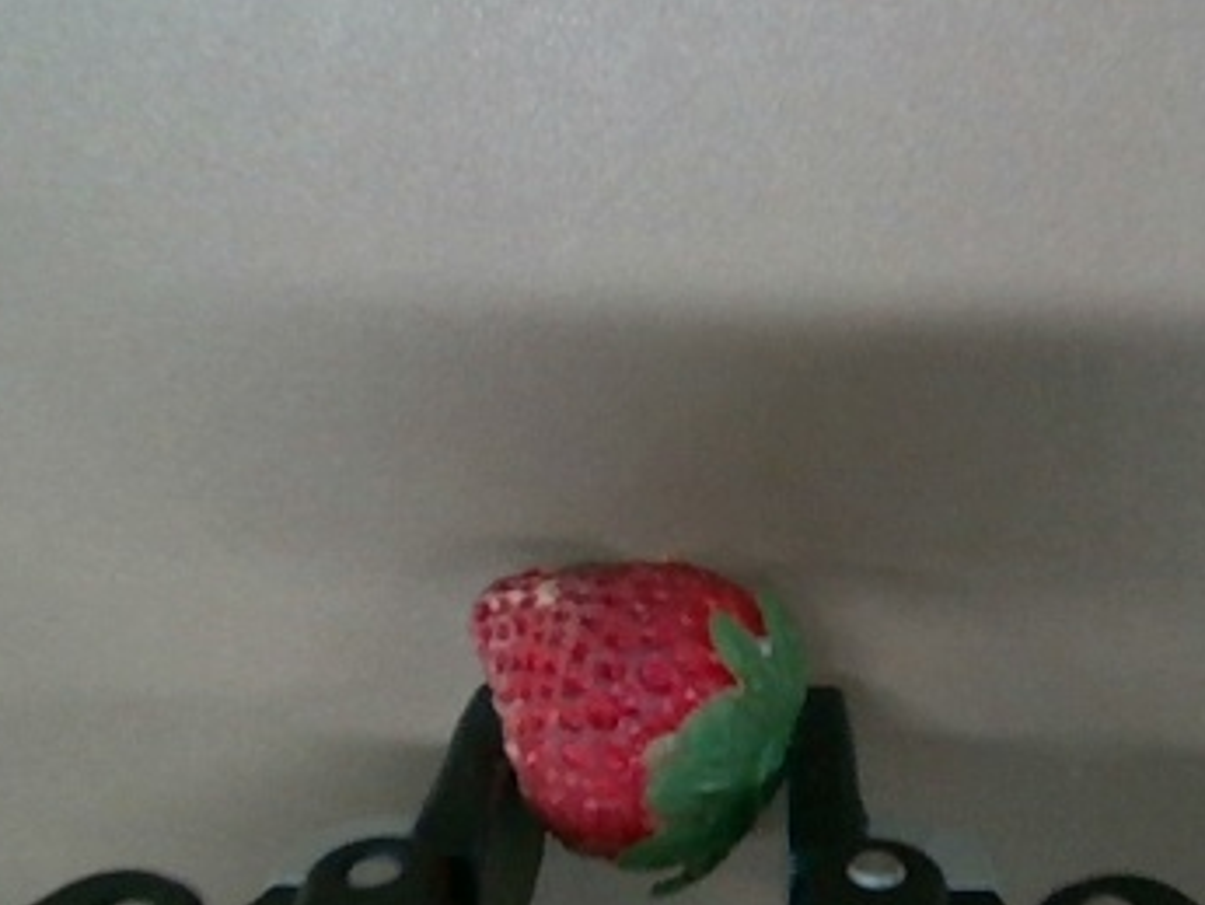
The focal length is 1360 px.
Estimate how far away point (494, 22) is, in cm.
15.0
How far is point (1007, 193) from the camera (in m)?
0.151
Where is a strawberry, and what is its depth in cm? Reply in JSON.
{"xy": [630, 707], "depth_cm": 13.7}
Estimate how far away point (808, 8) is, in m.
0.150
